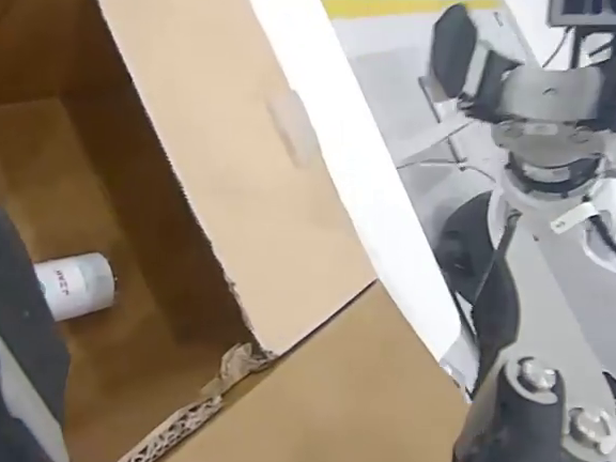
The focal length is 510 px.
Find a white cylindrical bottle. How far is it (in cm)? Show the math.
Position in the image: (78, 287)
Edges: (71, 256), (84, 316)
Size in the image = √((84 - 71)² + (316 - 256)²) = 61 px
Physical size ≈ 3.9 cm
Depth = focal length · physical size / size in the image = 510 · 3.9 / 61 = 32.6 cm
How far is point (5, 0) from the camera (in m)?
0.262
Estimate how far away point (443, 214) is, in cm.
209.9
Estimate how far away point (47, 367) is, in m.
0.095
